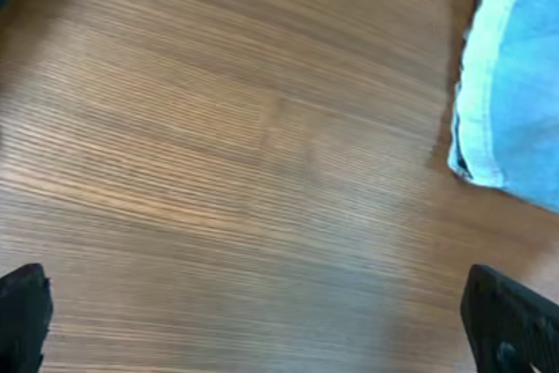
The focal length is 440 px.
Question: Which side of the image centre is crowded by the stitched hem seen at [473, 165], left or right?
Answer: right

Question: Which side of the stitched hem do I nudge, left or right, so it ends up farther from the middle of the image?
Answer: left

